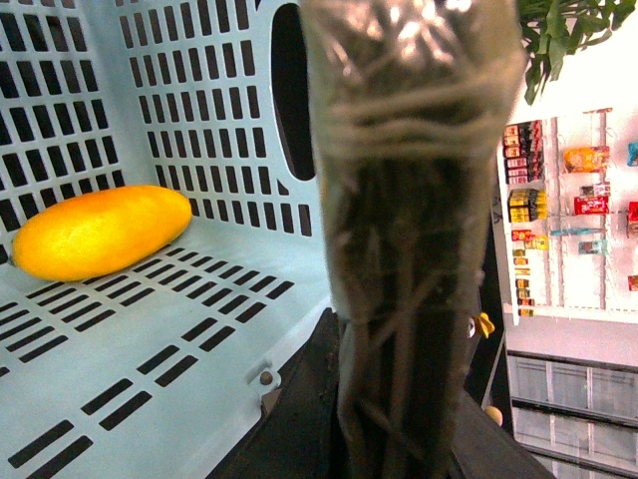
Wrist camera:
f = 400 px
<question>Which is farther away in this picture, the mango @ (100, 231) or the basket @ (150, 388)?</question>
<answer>The mango.</answer>
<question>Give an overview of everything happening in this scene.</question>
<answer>A pale plastic basket with slotted sides fills the left of the view and holds a single yellow-orange fruit that looks like a mango. A dark, blurry object covered in shiny clear material, probably part of the gripper, stands close to the camera in the middle. On the right, colorful packaged goods sit on white shelves, with some green leaves near the top.</answer>
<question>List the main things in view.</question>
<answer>In view are a pale slotted basket, a yellow-orange fruit, a dark object with a shiny clear covering, green leaves, and shelves of colorful packages.</answer>
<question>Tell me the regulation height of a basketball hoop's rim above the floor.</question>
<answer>10 feet (about 3.05 m)</answer>
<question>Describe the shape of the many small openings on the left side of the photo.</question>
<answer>They are narrow, elongated rectangles with slightly rounded corners.</answer>
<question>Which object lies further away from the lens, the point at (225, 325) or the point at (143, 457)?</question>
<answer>The point at (225, 325).</answer>
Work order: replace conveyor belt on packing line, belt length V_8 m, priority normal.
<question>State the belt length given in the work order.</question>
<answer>V_8 m</answer>
